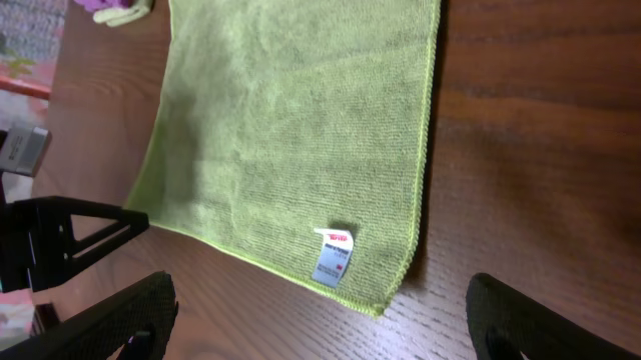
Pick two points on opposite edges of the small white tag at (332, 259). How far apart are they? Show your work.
Physical span ≈ 3.2 cm
Edges: (331, 287), (334, 230)
Span in the image = sqrt((334 - 331)^2 + (287 - 230)^2) = 57 px
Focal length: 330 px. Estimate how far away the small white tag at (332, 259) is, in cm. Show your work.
Distance from the camera = focal length * physical span / span in the image = 330 * 3.2 / 57 = 18.5 cm
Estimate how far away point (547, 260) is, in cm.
12.8
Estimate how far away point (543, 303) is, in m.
0.127
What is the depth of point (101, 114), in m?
0.490
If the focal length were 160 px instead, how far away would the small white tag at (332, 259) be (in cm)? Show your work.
Distance from the camera = focal length * physical span / span in the image = 160 * 3.2 / 57 = 9.0 cm
